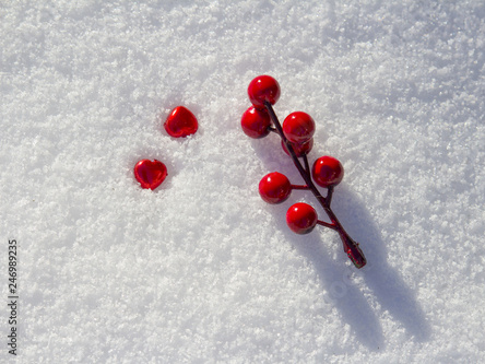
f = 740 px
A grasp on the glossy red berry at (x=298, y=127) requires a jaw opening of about 1.1 centimeters.
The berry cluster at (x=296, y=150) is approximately 2.8 centimeters in width.
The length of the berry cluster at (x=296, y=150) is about 7.6 centimeters.
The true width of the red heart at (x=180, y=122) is 1.2 centimeters.
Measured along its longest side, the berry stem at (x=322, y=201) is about 6.9 centimeters.
